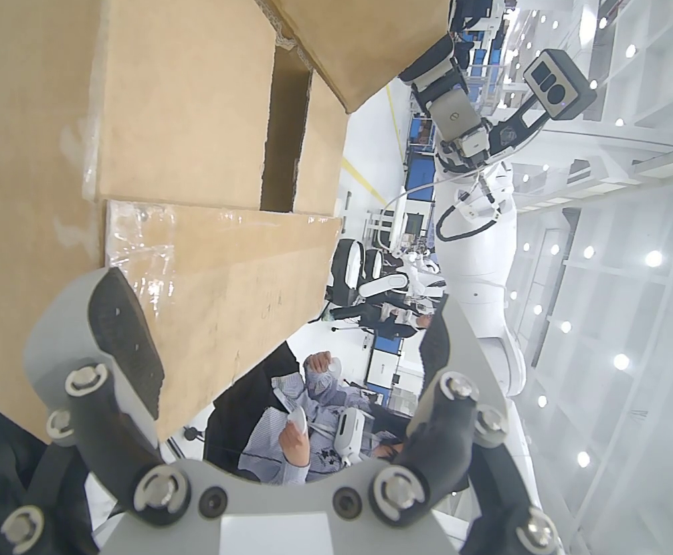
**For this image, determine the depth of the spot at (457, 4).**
4.534m, roughly.

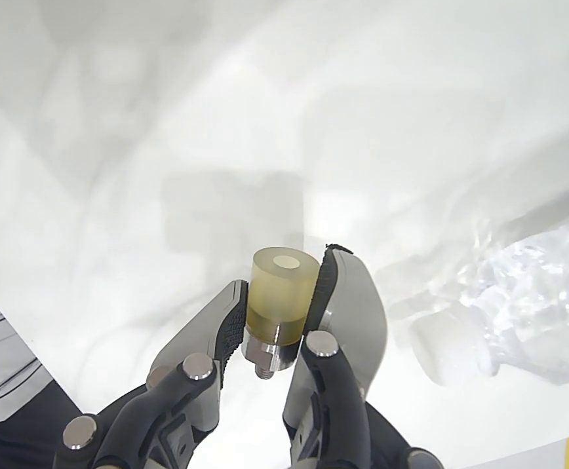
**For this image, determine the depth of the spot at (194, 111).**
0.138m, roughly.

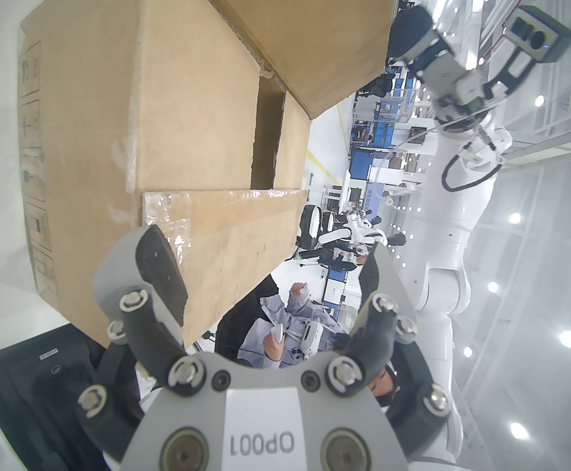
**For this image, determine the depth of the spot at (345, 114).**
5.752m, roughly.

